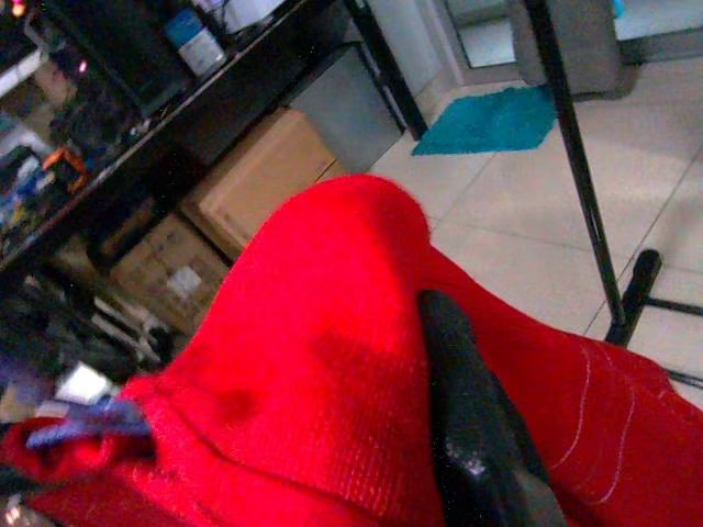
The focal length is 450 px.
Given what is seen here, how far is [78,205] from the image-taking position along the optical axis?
104.8 centimetres

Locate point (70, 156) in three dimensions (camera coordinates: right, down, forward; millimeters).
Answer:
(-696, -248, 1078)

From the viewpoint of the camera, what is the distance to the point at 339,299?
3.07 inches

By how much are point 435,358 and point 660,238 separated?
3.449 ft

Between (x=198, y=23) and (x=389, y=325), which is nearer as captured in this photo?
(x=389, y=325)

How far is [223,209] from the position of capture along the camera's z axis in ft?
4.08

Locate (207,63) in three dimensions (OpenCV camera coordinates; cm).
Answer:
(-40.7, -53.9, 121.8)

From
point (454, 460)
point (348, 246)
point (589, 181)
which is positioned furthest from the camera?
point (589, 181)

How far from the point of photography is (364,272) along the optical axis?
0.08 metres

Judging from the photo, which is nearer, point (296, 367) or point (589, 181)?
point (296, 367)

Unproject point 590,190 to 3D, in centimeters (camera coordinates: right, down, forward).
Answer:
(37.4, -10.6, 69.6)

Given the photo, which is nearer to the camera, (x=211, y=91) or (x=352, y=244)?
(x=352, y=244)

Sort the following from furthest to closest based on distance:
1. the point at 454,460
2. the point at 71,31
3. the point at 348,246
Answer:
1. the point at 71,31
2. the point at 348,246
3. the point at 454,460

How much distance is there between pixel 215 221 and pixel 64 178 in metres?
0.38

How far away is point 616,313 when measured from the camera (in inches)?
32.32

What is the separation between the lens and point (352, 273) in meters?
0.08

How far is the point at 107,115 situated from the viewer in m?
1.16

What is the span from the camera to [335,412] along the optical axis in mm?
62

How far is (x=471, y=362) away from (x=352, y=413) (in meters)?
0.02

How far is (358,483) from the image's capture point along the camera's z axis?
5.6 centimetres

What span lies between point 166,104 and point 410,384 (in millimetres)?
1238
